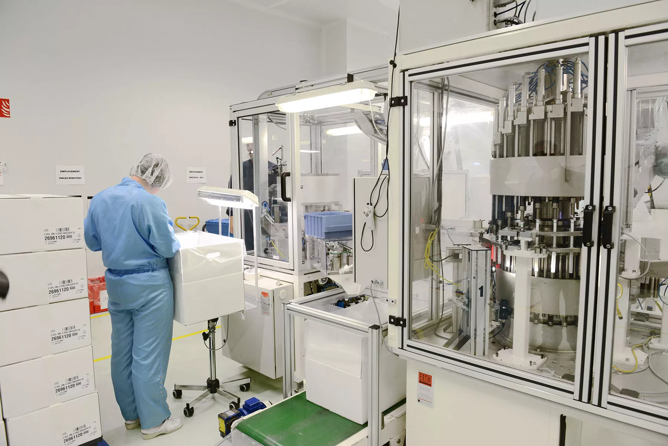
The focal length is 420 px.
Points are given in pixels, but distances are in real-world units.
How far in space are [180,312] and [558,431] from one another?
1.97 metres

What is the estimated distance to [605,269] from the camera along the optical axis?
121cm

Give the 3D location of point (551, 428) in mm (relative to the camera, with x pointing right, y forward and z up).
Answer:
(711, 1380, -671)

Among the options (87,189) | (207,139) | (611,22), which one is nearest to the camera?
(611,22)

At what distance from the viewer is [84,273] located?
198 cm

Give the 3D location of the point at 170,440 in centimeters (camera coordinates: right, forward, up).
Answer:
(-93, 240, -123)

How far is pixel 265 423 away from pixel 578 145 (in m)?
1.68

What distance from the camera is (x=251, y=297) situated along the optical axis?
9.69 feet

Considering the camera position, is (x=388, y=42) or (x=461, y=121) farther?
(x=388, y=42)

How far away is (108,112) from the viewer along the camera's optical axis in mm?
3844

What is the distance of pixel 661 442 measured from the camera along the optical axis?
3.85ft

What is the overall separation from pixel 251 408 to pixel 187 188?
279 cm

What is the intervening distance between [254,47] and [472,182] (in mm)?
3945

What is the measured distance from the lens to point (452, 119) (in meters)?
1.84

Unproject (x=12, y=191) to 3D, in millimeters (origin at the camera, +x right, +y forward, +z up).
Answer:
(-2601, 3418, 252)

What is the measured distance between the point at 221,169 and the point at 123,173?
104cm

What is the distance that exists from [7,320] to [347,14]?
4.89 metres

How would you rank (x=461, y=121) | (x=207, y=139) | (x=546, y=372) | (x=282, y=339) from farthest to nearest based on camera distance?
(x=207, y=139)
(x=282, y=339)
(x=461, y=121)
(x=546, y=372)

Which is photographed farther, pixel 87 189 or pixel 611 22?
pixel 87 189

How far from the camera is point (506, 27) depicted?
135cm

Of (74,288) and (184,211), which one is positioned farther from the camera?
(184,211)

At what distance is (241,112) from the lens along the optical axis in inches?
125

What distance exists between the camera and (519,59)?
1328mm
